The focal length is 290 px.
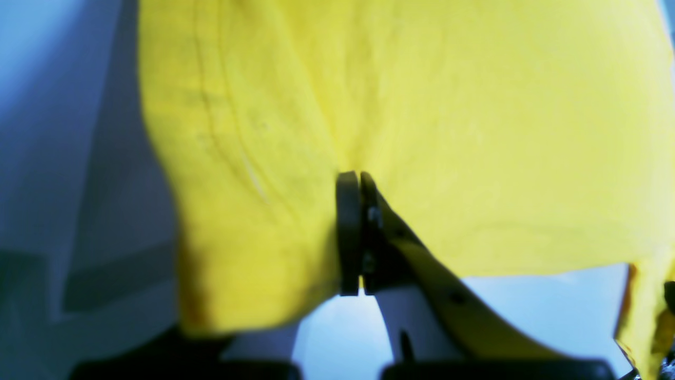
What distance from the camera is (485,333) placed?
0.05 metres

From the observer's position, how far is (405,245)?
0.264 ft

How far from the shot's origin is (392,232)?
8.7 cm

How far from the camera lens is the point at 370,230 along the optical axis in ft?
0.31

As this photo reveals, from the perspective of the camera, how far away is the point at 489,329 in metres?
0.06

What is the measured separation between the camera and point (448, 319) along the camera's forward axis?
56mm

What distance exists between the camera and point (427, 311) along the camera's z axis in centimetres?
6.1

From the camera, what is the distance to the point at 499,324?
0.185 ft

